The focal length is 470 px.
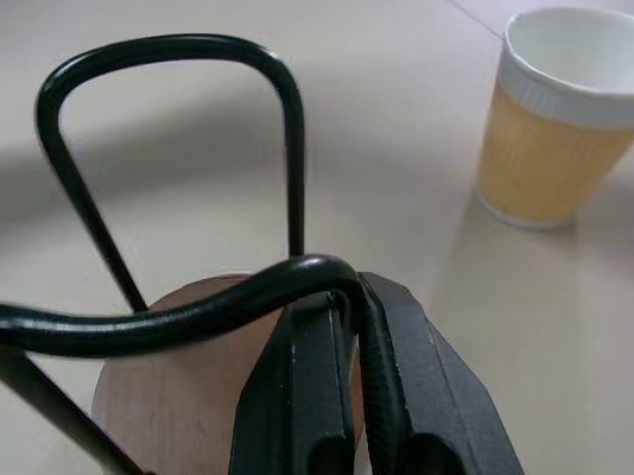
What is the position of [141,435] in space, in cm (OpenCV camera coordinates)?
(-5.6, 6.4, 14.7)

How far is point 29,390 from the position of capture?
0.08 m

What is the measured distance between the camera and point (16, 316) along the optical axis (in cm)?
6.4

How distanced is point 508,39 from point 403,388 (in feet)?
0.65

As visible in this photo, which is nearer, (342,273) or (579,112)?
(342,273)

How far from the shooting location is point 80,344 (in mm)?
61

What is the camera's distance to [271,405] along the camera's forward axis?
63 mm

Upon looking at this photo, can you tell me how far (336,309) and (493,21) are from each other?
0.41 m

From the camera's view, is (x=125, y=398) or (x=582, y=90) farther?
(x=582, y=90)

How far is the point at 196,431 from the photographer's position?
148 millimetres

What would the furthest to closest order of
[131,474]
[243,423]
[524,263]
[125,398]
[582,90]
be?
[524,263], [582,90], [125,398], [131,474], [243,423]

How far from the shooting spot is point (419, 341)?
0.07 m

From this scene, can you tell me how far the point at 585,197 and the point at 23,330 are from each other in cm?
25.2

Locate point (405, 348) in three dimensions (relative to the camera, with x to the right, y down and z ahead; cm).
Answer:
(1.3, 1.7, 7.1)

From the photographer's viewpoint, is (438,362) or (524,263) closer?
(438,362)

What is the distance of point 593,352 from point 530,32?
0.496 feet

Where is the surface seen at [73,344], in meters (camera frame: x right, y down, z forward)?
(-0.033, 0.015, 0.061)

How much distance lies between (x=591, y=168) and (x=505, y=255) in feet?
0.18

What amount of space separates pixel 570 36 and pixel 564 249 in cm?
10.6

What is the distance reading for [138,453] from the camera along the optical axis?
5.65 inches

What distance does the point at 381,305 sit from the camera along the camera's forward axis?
0.262 feet

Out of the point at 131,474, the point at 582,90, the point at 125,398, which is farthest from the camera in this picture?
the point at 582,90

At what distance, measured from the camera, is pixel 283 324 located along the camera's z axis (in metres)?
0.07
